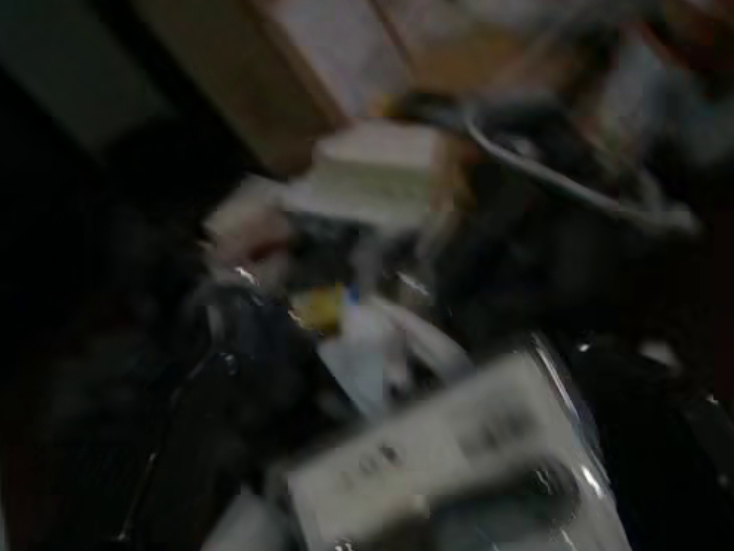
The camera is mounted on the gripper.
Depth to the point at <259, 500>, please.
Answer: 0.325 m
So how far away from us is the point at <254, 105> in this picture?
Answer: 0.532 m
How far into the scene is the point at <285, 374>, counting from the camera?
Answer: 0.342 m
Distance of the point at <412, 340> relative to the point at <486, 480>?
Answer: 0.080 m
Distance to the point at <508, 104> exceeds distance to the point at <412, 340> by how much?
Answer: 0.113 m
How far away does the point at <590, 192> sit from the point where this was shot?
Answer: 0.295 m
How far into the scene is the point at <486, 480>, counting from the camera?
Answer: 0.243 m
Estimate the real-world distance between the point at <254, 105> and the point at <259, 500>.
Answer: 0.346 m
